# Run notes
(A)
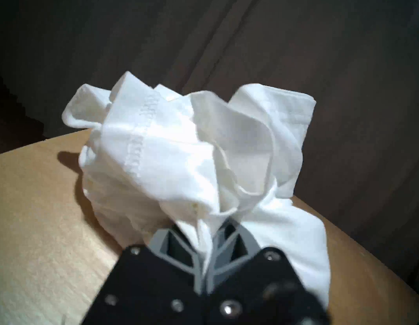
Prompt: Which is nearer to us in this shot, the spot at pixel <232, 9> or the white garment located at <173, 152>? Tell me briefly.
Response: That would be the white garment located at <173, 152>.

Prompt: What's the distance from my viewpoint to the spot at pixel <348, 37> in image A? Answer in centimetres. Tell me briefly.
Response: Roughly 68.9 cm from the viewpoint.

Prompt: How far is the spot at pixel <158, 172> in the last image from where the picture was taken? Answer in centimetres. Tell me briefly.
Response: 9.8 cm, roughly.

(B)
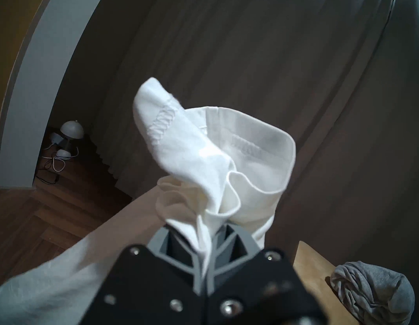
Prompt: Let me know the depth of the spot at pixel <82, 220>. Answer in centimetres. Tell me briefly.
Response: It's about 99.7 cm away.

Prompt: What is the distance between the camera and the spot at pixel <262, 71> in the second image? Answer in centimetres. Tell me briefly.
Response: It's 99.6 cm away.

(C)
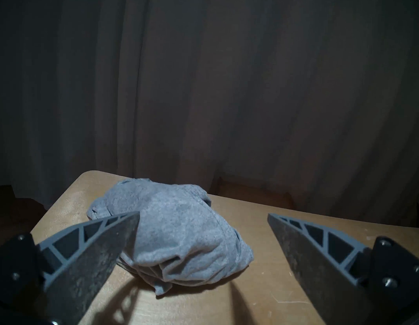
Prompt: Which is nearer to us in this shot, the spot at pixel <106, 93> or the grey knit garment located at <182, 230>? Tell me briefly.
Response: The grey knit garment located at <182, 230> is closest.

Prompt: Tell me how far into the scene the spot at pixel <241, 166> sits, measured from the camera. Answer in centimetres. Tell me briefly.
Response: Somewhere near 95.2 cm.

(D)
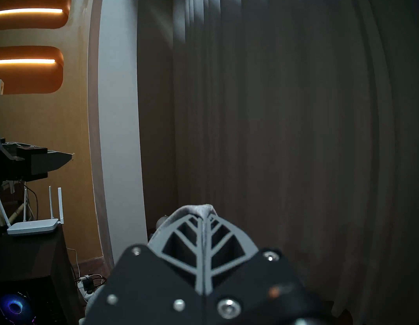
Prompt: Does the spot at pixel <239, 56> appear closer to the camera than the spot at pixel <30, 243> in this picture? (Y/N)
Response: N

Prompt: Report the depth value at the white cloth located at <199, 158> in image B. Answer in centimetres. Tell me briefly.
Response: Depth: 10.4 cm.

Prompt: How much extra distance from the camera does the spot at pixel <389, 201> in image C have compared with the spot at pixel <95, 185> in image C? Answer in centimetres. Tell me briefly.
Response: That's about 66.3 cm.

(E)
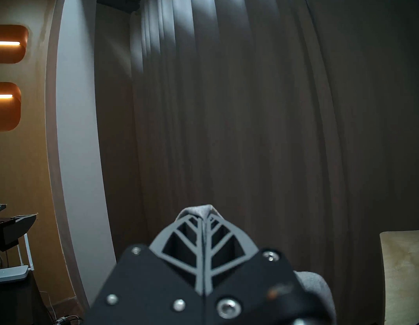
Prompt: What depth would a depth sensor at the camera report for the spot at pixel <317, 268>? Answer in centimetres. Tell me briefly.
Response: Estimated at 89.3 cm.

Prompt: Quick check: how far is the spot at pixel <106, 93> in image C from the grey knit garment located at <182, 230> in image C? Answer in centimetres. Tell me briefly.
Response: Close to 75.8 cm.

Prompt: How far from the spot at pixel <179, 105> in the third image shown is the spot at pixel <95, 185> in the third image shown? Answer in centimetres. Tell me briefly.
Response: Close to 57.8 cm.

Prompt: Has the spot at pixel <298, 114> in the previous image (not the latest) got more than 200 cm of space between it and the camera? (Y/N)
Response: N

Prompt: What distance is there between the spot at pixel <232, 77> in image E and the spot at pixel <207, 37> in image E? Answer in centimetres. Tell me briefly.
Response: 43.7 cm

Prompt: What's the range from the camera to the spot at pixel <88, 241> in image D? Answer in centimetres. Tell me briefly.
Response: Depth: 142.2 cm.

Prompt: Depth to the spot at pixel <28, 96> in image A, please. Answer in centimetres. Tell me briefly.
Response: Somewhere near 108.2 cm.

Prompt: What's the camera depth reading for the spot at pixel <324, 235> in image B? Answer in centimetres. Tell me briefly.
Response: 80.2 cm from the camera.

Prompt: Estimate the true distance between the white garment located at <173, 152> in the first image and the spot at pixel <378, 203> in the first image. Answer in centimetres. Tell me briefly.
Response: I get 113.1 cm.

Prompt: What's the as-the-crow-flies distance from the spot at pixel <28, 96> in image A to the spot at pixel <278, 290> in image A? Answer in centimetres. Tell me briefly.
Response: About 172.1 cm apart.

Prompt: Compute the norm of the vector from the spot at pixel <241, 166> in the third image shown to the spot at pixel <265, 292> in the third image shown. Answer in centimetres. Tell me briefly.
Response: It's about 78.1 cm.

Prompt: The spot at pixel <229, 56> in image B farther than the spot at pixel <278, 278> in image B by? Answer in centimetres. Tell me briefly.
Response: I'd say 101.9 cm.

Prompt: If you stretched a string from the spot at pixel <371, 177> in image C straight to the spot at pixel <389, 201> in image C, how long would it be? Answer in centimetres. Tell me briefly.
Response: My estimate is 24.8 cm.

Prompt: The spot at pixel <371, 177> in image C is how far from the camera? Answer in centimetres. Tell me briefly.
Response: It's 86.3 cm away.

